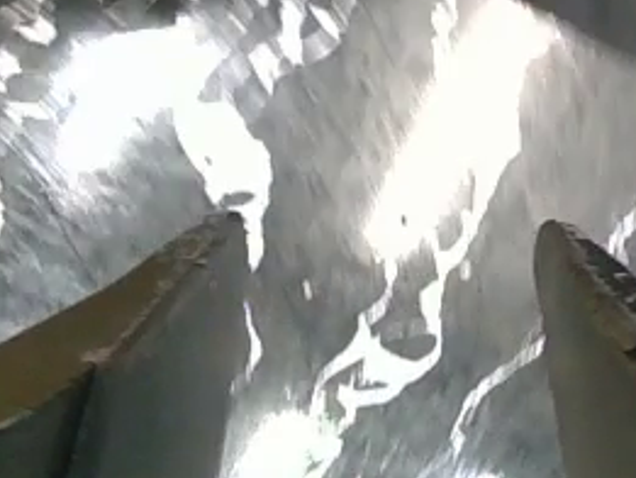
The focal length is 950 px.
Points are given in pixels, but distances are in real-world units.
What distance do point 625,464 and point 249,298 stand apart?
134mm

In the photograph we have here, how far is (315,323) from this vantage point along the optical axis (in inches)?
9.27

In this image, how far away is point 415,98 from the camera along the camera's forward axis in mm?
207

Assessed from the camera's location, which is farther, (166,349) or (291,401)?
(291,401)

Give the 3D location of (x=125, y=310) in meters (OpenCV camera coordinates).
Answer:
(-0.021, 0.008, 0.108)

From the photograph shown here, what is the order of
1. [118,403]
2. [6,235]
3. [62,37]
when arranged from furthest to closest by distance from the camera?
[6,235] > [62,37] > [118,403]

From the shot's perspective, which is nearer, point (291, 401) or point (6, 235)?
point (6, 235)

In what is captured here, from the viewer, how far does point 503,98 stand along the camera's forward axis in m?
0.213

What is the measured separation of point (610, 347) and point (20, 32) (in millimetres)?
124

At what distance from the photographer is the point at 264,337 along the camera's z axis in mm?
234

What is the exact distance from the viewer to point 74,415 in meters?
0.083

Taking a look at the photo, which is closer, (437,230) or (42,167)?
(42,167)

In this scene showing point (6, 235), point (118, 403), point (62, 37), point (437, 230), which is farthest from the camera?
point (437, 230)

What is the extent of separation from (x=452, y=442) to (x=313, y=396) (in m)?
0.049

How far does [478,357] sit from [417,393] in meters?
0.019

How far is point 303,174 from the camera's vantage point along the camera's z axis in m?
0.211

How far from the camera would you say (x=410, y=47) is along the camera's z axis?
20.0 centimetres

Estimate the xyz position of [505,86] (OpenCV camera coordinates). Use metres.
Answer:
(0.043, -0.035, 0.211)

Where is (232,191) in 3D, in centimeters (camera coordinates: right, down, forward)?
(-1.8, -1.1, 20.9)

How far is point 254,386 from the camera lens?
0.794 feet

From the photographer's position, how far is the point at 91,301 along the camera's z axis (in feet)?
0.367

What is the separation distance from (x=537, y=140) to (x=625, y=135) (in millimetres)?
24
